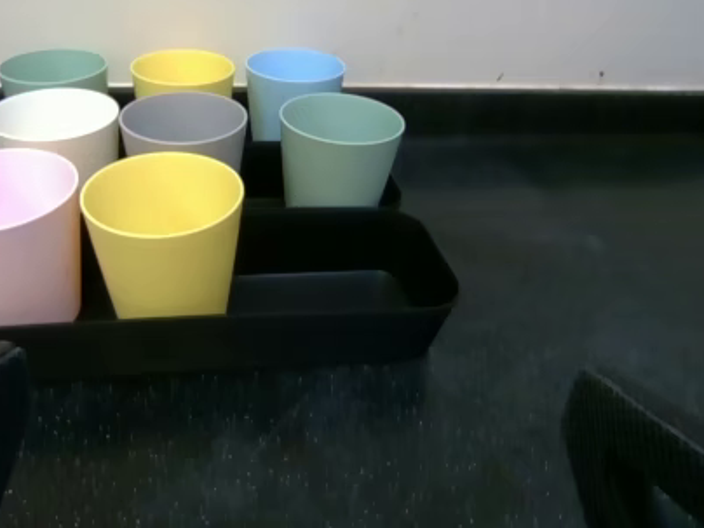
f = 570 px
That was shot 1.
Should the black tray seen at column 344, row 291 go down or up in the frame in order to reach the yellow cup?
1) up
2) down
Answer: 1
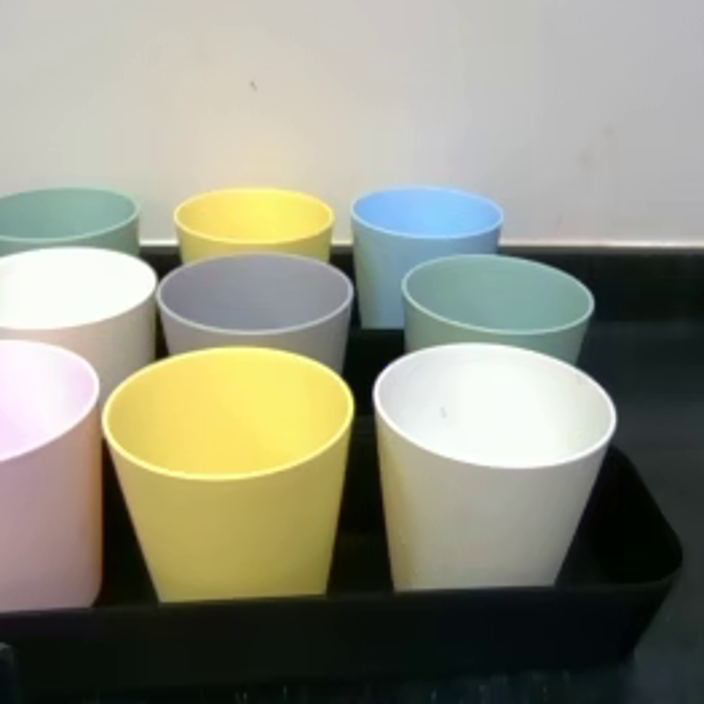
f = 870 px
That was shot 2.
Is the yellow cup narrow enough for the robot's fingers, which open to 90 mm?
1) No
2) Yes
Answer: 2
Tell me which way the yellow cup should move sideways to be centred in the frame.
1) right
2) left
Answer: 1
